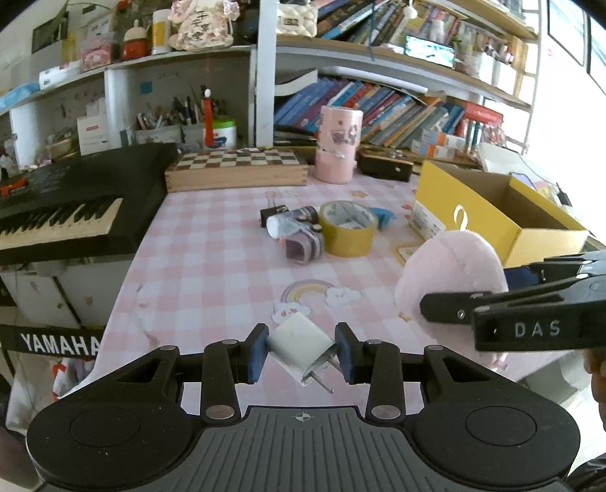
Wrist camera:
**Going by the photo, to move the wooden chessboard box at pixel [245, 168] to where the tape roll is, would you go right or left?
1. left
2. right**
2

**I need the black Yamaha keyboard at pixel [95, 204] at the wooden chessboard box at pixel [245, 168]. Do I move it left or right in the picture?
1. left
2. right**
2

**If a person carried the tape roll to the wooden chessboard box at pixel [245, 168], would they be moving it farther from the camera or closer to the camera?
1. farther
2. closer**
1

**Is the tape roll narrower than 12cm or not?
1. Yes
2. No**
1

